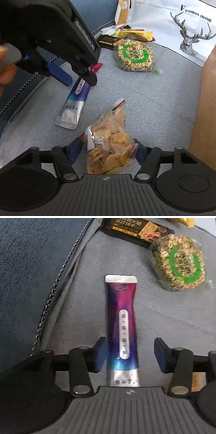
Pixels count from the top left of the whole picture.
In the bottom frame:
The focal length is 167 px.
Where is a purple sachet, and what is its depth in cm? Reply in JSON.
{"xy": [122, 328], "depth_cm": 18.7}
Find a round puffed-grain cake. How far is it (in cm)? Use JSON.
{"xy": [177, 262], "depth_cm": 21.3}
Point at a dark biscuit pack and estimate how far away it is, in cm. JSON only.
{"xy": [134, 227], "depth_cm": 23.7}
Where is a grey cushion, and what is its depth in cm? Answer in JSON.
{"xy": [203, 317], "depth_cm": 23.3}
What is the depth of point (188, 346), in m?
0.213
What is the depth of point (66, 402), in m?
0.052
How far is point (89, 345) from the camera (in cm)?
18.1
